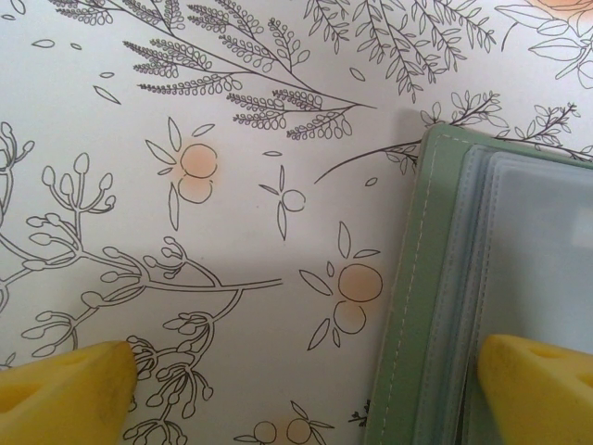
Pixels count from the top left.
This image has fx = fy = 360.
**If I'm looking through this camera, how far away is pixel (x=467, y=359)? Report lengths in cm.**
9.4 cm

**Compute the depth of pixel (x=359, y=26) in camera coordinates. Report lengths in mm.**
113 mm

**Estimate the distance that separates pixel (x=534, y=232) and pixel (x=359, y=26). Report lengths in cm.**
8.0 cm

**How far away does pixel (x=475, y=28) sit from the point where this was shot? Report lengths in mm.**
116 mm

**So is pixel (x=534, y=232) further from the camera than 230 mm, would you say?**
no

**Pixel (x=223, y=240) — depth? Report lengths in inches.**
4.0 in

